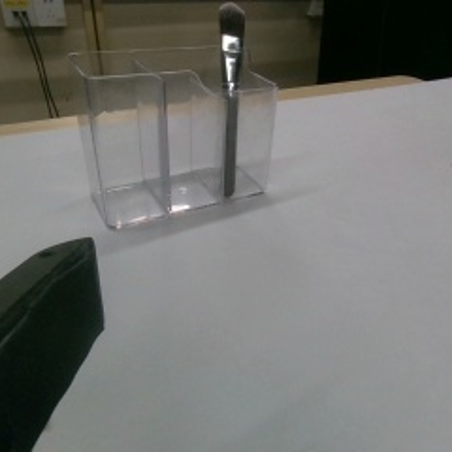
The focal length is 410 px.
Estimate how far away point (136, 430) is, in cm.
16.6
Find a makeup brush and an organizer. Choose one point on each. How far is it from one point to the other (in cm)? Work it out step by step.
Makeup brush: pixel (228, 48), depth ≈ 30.2 cm
Organizer: pixel (151, 102), depth ≈ 24.0 cm
Difference in the image plane ≈ 7.3 cm
Depth difference = 30.2 - 24.0 = 6.2 cm
Straight-line distance = sqrt(difference in the image plane^2 + depth difference^2) = sqrt(7.3^2 + 6.2^2) = 9.6 cm
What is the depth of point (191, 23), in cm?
150.9
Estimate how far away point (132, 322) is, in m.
0.21
